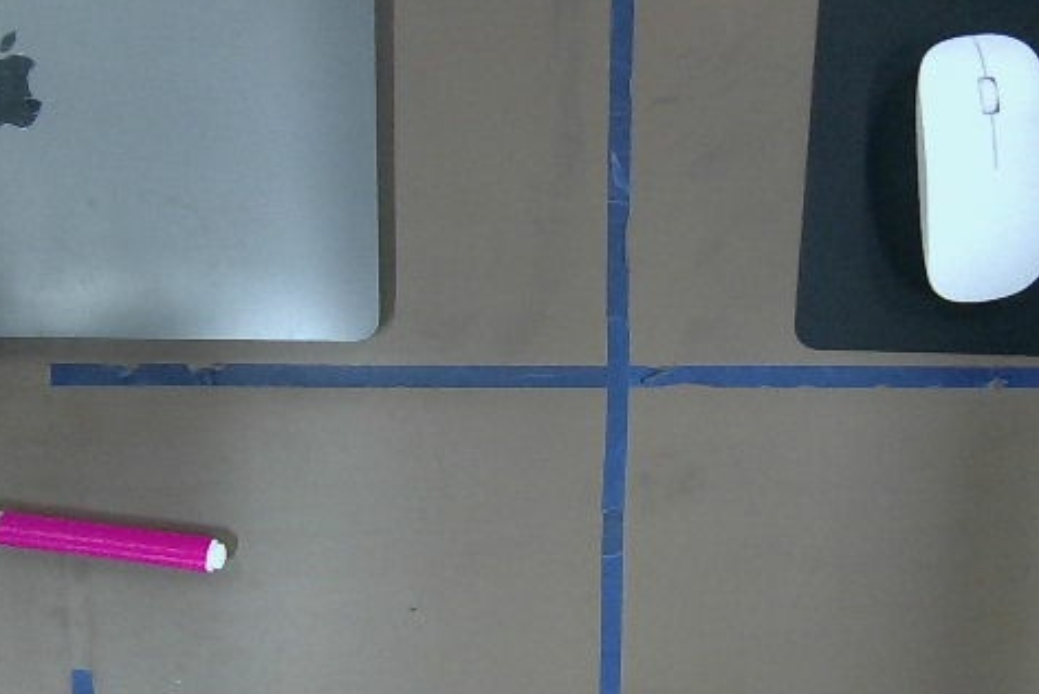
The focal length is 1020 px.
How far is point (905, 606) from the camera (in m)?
0.497
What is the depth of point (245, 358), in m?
0.456
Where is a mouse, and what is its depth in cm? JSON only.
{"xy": [987, 153], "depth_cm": 43.2}
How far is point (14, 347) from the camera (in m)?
0.450
